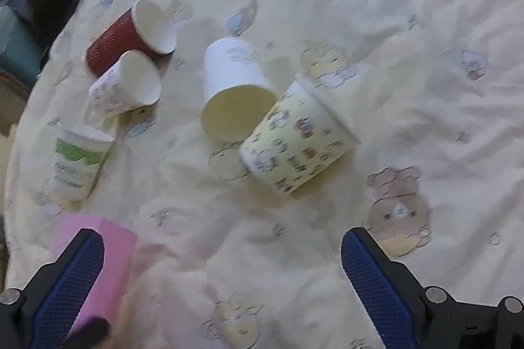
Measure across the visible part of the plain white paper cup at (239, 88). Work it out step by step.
Real span ≈ 9.7 cm
Edge pixels: (237, 140), (241, 39)
Span in the image = √((241 - 237)² + (140 - 39)²) = 101 px
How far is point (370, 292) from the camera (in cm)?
8.8
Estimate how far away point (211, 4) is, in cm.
40.6
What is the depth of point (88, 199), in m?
0.35
